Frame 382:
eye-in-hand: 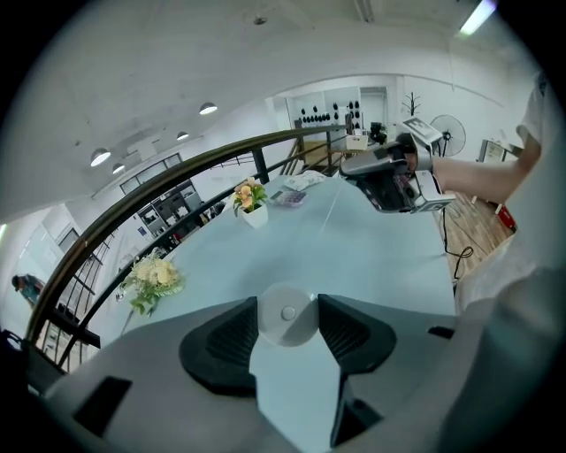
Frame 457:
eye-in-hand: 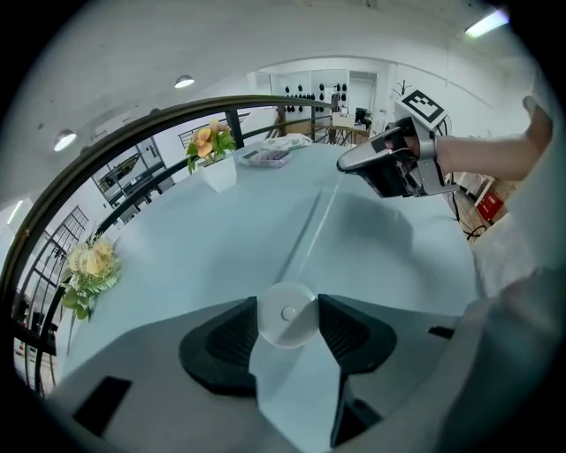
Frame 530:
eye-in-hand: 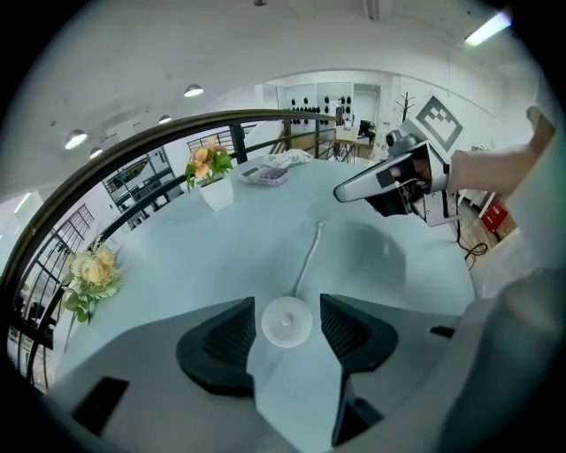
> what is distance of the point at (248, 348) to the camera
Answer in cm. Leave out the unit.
7.0
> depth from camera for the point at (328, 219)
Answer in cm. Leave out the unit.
24.3
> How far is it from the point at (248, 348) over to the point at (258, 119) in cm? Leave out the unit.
99.5
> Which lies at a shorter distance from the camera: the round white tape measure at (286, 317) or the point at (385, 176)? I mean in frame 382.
round white tape measure at (286, 317)
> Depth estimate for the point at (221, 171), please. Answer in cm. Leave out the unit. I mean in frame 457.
25.2
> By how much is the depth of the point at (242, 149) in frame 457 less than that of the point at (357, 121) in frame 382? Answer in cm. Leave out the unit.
263.4
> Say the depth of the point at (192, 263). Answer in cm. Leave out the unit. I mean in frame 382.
35.4
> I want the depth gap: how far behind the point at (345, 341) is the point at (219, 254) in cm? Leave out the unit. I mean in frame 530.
13.9
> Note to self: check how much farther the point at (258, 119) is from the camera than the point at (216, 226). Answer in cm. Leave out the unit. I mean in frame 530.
43.8
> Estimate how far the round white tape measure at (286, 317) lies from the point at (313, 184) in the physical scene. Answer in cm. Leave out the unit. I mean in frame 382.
60.9
